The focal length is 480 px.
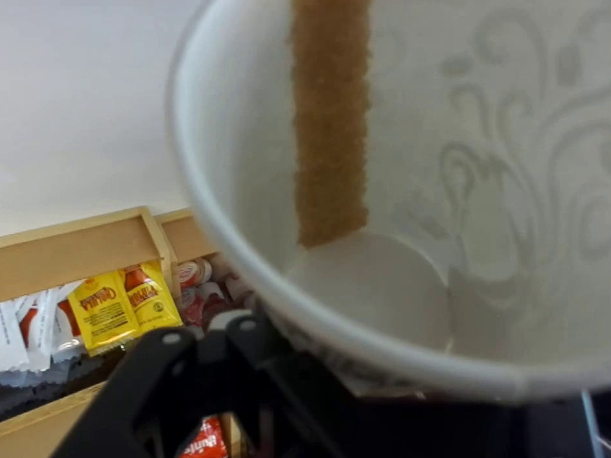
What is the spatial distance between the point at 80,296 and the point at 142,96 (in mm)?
158

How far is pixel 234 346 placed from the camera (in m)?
0.110

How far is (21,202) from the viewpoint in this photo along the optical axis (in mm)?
328

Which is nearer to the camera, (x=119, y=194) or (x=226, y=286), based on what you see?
(x=119, y=194)

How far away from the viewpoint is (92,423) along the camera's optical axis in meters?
0.080

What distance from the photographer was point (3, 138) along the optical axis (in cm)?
27.9

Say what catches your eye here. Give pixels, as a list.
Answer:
- rough-edged brown strip (332, 118)

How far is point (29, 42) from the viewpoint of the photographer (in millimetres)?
242

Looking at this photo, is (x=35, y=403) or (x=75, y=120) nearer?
(x=75, y=120)

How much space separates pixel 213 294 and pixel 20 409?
19.3cm

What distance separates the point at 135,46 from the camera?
0.276 m

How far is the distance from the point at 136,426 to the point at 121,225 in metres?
0.326

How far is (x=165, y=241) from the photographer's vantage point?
1.290 ft

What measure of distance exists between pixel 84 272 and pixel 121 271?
0.092 feet

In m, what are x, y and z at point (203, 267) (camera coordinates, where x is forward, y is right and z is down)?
(0.468, -0.102, 0.039)

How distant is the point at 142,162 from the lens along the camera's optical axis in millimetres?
358

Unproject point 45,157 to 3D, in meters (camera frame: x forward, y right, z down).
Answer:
(0.307, -0.173, -0.047)

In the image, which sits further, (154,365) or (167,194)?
(167,194)
